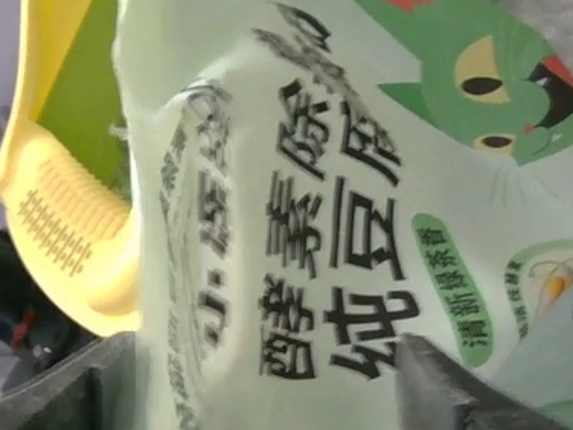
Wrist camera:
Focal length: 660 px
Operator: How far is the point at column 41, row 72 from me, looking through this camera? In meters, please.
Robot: About 0.515 m from the camera.
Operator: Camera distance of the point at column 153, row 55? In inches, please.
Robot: Roughly 6.2 in from the viewpoint.
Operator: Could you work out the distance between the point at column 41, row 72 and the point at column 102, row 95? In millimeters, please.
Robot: 56 mm or so.
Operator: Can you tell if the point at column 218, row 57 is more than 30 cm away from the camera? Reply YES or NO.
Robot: NO
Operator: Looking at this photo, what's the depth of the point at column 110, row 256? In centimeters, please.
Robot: 37.8 cm, roughly.
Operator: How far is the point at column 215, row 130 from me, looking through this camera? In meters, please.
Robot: 0.144 m from the camera.
